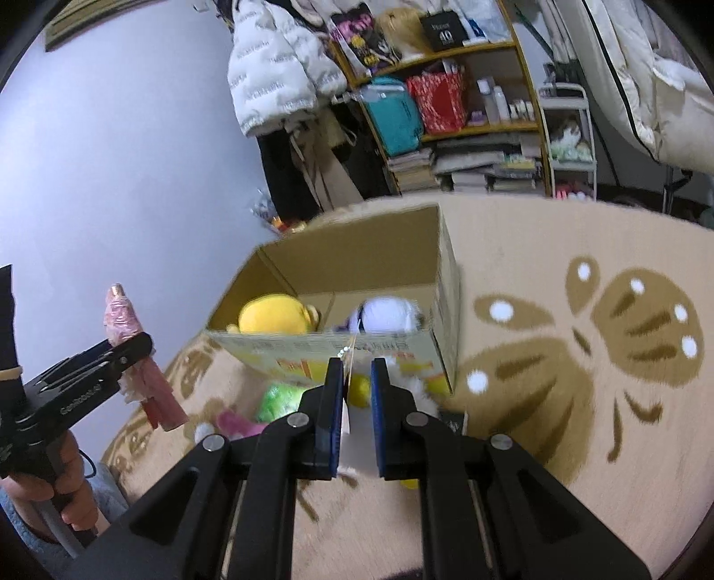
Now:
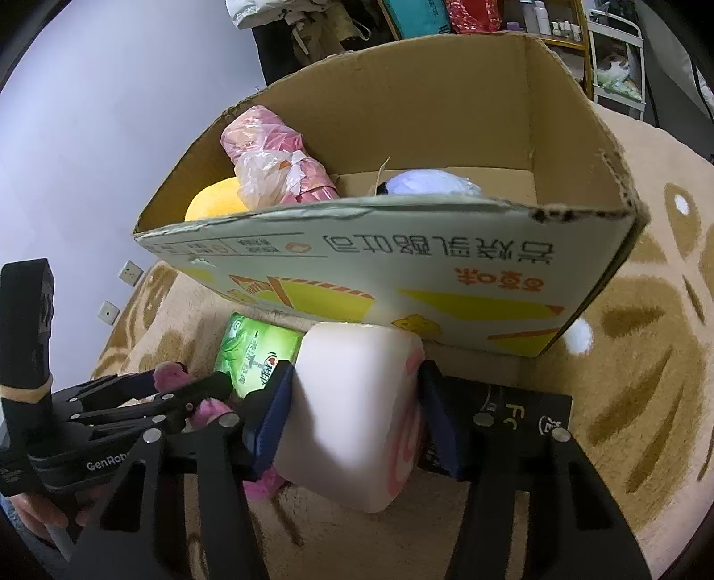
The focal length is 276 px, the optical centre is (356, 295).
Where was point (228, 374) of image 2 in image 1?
[268, 417]
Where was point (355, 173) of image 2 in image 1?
[345, 292]
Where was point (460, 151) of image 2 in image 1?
[409, 276]
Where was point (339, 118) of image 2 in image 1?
[334, 260]
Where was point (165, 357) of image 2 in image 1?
[211, 415]
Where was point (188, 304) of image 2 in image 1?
[228, 378]
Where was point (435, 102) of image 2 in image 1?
[390, 250]
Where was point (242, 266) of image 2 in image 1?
[289, 355]
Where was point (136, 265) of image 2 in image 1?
hidden
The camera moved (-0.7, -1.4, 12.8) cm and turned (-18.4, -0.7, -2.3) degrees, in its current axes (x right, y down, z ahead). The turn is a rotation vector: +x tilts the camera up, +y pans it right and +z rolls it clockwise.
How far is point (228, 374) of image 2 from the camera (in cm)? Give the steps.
In image 1: (268, 417)
Lens distortion: too large to triangulate
Depth ≈ 15.8 cm
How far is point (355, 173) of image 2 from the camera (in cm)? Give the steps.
In image 1: (345, 292)
Lens distortion: too large to triangulate
Depth ≈ 23.5 cm
